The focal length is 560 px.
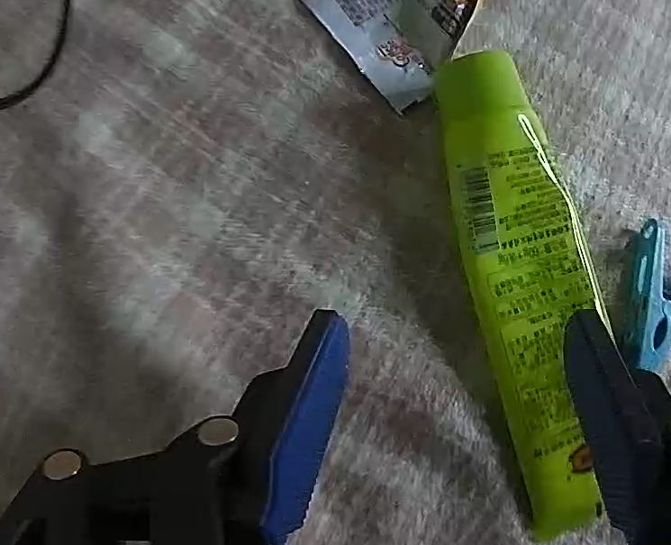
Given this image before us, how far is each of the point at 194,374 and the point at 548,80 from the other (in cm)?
14.9

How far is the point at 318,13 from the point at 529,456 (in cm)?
15.2

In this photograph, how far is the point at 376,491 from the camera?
0.480ft

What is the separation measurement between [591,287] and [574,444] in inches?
1.82

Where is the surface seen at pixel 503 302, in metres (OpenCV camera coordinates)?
(0.045, 0.009, 0.147)

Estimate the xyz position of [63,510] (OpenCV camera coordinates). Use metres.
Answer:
(-0.041, 0.036, 0.070)

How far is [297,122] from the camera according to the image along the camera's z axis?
0.537 feet

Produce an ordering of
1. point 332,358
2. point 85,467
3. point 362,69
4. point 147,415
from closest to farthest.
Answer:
1. point 85,467
2. point 332,358
3. point 147,415
4. point 362,69

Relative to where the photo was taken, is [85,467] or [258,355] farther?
[258,355]

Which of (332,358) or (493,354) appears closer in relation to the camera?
(332,358)

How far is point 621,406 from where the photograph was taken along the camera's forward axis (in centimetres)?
8.1

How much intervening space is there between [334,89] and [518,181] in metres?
0.064

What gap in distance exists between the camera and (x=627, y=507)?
7.0 cm

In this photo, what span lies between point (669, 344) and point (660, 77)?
0.107 metres

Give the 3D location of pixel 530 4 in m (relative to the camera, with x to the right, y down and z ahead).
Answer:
(0.070, -0.099, 0.180)

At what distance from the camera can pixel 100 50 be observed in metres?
0.163

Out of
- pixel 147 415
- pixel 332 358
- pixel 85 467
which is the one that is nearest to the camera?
pixel 85 467

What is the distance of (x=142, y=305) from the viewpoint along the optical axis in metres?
0.151

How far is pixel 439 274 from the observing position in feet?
0.521

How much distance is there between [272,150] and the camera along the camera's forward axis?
0.531 ft

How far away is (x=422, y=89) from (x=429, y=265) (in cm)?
5.6

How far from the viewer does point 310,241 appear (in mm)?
158

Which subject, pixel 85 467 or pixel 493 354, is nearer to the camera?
pixel 85 467
